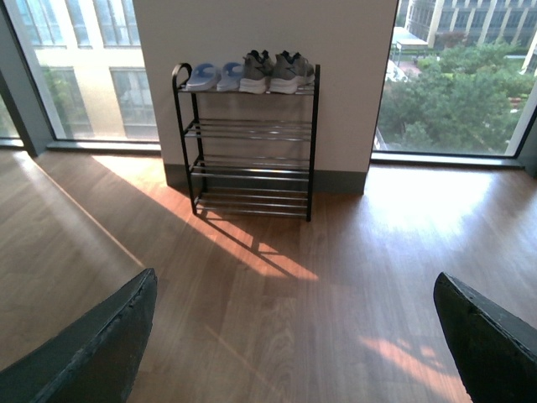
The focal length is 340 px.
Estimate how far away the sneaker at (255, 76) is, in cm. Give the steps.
True size ≈ 12.7 cm
Endpoints: (253, 92), (260, 54)
Size in pixels = sqrt((260 - 253)^2 + (92 - 54)^2) = 39 px
Depth = focal length * true size / size in pixels = 340 * 12.7 / 39 = 110.7 cm
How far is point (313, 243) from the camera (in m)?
1.235
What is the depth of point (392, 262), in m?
1.149
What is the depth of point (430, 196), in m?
1.518
